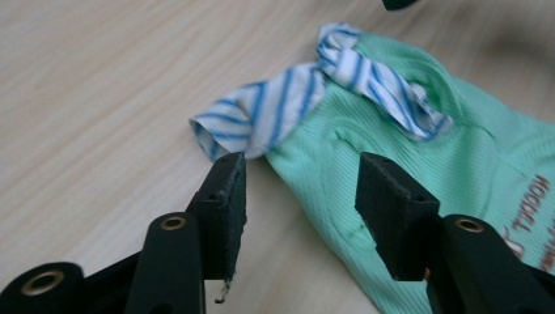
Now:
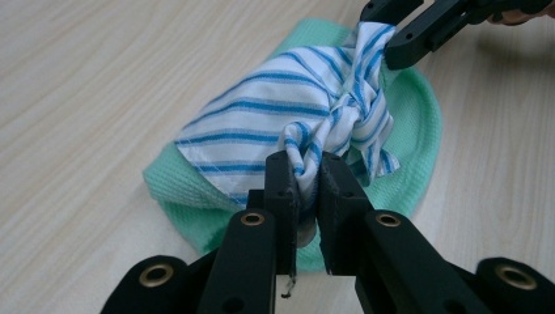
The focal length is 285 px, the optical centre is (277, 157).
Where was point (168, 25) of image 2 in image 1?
[259, 27]
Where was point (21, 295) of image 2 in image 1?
hidden
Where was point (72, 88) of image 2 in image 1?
[166, 84]
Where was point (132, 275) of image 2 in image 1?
on the gripper
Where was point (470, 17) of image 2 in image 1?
moved
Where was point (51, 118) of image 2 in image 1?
[146, 113]
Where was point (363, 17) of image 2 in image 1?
moved
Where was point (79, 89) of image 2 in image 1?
[172, 86]
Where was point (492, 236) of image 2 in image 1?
out of view
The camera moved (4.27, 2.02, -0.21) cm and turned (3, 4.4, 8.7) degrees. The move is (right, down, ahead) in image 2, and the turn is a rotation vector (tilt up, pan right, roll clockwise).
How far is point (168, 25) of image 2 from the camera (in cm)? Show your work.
In image 1: (259, 27)
Lens distortion: small
Without the rotation = (259, 27) rotated by (-3, -4.4, -8.7) degrees = (219, 49)
Disparity in x = 219 - 168 = 51 px
Pixels from centre = 219 - 277 = -58 px
Depth = (focal length · move right - pixels from centre · move ahead) / disparity = (285 · 4.27 - (-58) · (-0.21)) / 51 = (1216.95 - 12.18) / 51 = 1204.77 / 51 = 23.6 cm
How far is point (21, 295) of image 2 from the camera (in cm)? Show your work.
In image 1: hidden, so can't triangulate
Depth ≈ 13.4 cm
